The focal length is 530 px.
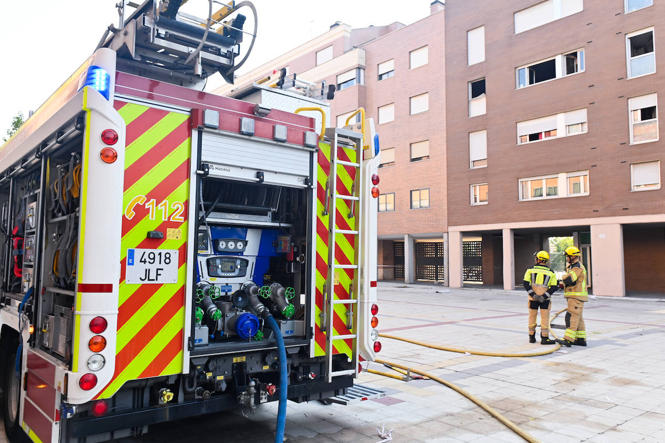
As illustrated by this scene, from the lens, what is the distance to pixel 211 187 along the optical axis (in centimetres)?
453

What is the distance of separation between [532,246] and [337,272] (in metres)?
28.5

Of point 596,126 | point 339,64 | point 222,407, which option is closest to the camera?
point 222,407

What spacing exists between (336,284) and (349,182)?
37.9 inches

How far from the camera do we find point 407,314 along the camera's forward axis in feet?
50.9

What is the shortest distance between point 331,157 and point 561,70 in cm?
2410

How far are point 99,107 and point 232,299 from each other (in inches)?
76.9

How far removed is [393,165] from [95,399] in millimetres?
31624

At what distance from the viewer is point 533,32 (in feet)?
86.7

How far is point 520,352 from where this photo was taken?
9.13 metres

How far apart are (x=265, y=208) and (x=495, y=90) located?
2560 centimetres

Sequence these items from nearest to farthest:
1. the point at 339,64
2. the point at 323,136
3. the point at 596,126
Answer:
the point at 323,136 < the point at 596,126 < the point at 339,64

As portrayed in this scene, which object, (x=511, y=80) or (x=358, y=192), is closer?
(x=358, y=192)

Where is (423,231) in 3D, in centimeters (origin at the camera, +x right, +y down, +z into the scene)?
(538, 60, 3148)

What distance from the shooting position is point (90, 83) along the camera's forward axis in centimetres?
347

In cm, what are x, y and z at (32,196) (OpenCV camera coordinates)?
(-277, -23, 484)

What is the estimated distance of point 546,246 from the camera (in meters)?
32.3

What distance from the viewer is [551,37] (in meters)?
25.7

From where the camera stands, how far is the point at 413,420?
212 inches

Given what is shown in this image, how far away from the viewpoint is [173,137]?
3885 millimetres

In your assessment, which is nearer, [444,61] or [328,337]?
[328,337]

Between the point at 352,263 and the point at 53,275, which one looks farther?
the point at 352,263

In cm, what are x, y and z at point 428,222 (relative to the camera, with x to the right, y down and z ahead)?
(559, 6, 3118)
